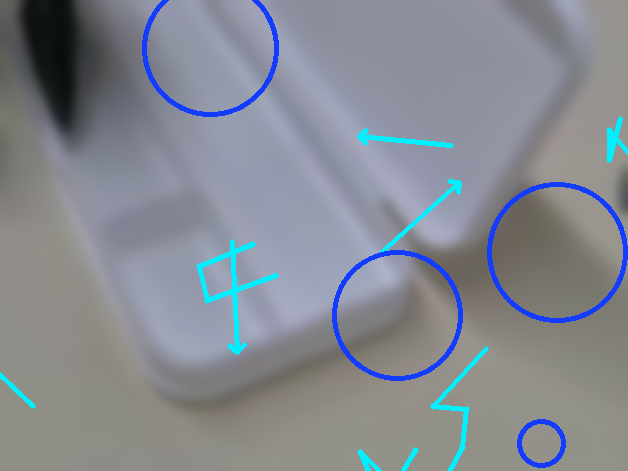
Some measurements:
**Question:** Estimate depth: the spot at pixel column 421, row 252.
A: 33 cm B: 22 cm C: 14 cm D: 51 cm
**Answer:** A

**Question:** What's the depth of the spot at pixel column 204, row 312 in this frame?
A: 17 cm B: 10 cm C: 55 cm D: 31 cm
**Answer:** D

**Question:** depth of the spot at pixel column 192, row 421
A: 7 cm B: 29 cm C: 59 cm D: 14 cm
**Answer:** B

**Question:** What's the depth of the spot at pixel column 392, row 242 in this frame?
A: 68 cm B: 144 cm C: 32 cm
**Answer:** C

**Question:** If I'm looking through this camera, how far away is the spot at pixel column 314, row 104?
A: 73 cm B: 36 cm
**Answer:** B

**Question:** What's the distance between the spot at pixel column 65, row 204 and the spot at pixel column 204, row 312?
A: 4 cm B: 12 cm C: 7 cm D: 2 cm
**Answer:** C

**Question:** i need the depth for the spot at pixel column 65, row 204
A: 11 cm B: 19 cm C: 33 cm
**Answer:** C

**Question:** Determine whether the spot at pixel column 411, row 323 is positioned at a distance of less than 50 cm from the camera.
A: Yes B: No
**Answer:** A

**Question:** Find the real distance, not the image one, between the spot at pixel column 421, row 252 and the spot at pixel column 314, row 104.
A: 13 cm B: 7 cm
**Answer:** B

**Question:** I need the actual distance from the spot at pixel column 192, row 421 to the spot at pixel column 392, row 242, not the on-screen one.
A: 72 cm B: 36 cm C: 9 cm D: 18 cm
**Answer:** C

